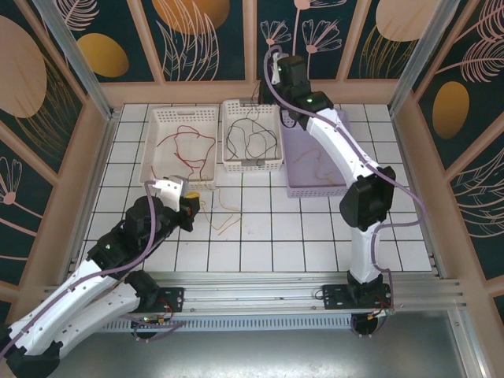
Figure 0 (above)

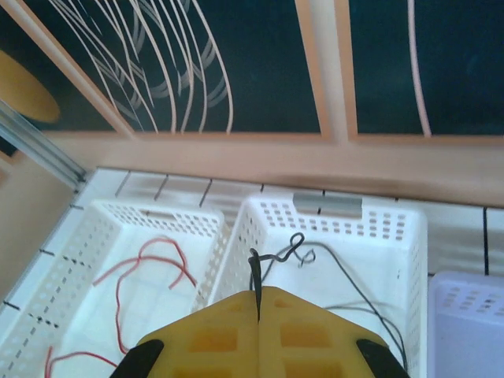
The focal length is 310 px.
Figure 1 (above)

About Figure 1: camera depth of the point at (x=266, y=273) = 16 inches
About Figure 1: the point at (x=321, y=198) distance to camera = 14 inches
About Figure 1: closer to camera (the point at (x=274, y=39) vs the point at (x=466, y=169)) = the point at (x=274, y=39)
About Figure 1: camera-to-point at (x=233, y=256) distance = 15 inches
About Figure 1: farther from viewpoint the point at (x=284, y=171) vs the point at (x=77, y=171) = the point at (x=77, y=171)
